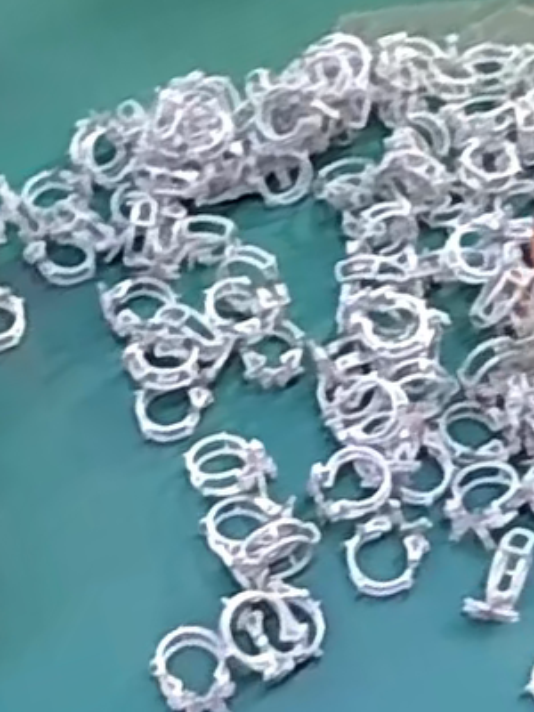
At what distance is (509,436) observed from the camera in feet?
1.372

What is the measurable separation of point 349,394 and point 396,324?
0.117ft

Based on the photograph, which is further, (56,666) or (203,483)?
(203,483)

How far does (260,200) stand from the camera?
48.4cm

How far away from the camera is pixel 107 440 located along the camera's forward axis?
0.410 meters

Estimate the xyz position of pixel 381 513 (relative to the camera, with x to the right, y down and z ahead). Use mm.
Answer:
(41, 57, 392)

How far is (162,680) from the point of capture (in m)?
0.357

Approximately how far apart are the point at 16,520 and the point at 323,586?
0.366ft

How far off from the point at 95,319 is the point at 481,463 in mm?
163

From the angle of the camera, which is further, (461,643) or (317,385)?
(317,385)

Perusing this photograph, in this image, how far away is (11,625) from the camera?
36.4cm

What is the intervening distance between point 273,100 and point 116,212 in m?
0.083

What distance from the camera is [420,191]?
47.8 centimetres

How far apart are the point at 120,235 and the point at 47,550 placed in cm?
14.6

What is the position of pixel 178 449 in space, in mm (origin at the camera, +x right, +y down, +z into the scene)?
(-34, 36, 411)

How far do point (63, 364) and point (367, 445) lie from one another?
0.125m

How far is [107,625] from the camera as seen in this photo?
0.368 meters

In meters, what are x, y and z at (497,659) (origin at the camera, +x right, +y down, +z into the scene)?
(0.079, 0.105, 0.376)

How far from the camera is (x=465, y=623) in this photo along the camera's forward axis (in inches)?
15.11

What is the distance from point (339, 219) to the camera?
48.4 cm
